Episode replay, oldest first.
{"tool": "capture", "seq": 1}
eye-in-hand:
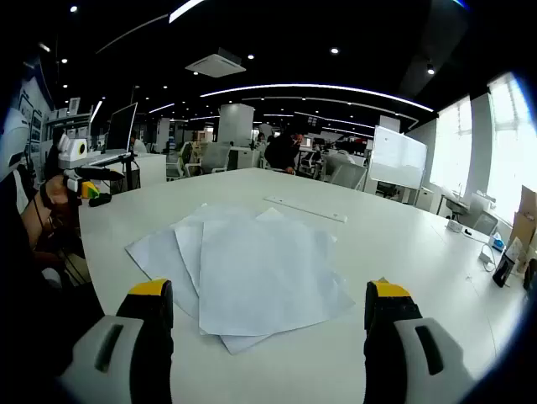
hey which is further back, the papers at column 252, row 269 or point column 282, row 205 Point column 282, row 205.
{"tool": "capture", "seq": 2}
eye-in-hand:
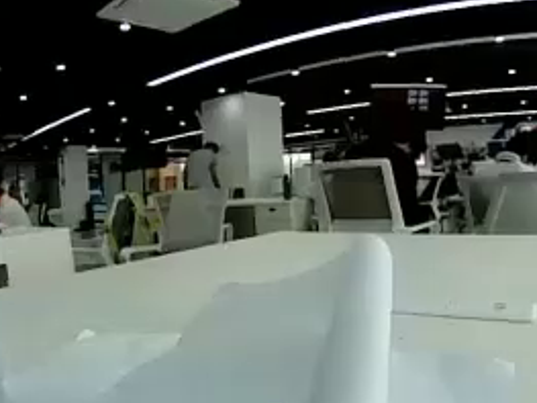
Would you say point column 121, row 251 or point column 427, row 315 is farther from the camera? Point column 121, row 251.
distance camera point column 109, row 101 527.1 cm.
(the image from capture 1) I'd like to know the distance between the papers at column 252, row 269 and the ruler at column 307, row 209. 35.1 cm.
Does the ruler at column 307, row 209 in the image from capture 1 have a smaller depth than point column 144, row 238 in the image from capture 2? Yep.
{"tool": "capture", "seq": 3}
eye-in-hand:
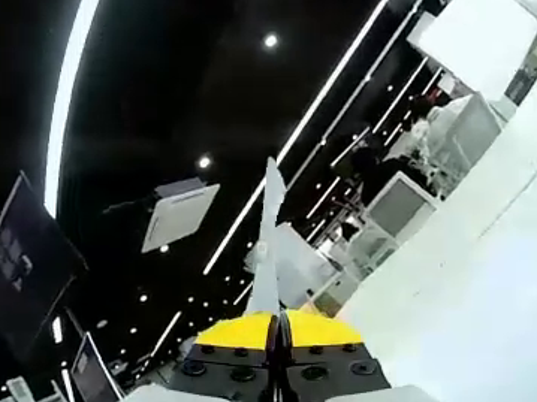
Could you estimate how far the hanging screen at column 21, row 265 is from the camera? 71.6 cm.
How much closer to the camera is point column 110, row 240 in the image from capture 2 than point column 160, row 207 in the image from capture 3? 71.6 cm.
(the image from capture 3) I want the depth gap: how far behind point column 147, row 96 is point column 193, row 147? 93.8 cm.
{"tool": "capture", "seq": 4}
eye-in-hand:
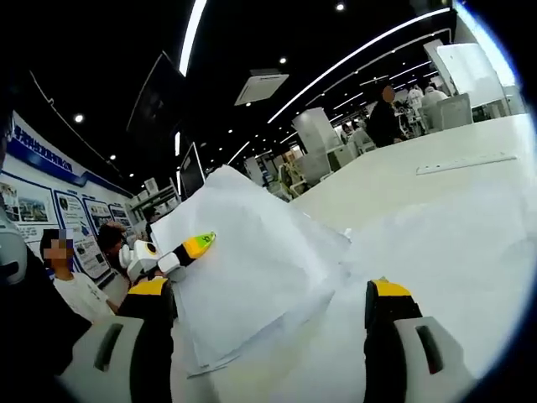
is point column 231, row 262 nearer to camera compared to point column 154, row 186 Yep.
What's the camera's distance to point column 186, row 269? 23.1 cm.
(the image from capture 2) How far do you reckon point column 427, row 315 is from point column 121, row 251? 229.7 cm.
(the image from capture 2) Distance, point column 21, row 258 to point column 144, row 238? 90.2 cm.
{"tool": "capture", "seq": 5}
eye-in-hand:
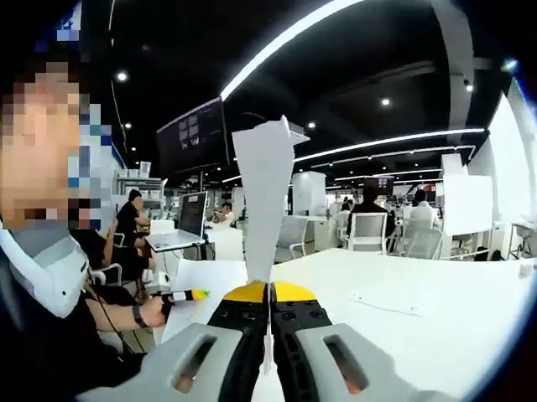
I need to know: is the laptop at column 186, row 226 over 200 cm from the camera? Nope.
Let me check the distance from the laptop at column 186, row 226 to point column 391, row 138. 426.8 cm.
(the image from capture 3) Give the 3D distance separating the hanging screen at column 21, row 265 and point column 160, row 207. 254.0 cm.
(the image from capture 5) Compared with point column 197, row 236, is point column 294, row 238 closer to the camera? Nope.
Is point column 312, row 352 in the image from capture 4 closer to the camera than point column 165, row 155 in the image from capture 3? Yep.
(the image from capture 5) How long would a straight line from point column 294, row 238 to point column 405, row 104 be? 309.0 cm.
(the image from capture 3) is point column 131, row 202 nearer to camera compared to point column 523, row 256 Nope.
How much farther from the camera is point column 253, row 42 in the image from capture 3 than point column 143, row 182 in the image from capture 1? 114.1 cm.
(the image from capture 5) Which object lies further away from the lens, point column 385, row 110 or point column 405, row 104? Point column 385, row 110.
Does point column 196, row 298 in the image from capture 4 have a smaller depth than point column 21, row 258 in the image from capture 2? Yep.
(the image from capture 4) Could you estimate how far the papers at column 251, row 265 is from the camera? 20.4 cm.
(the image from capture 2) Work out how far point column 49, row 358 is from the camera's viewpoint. 34.0 cm.
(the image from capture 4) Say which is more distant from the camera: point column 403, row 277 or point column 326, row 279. Point column 326, row 279.
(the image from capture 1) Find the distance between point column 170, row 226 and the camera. 37.8 cm.
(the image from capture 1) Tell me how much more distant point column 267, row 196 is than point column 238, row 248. 34.6 cm.
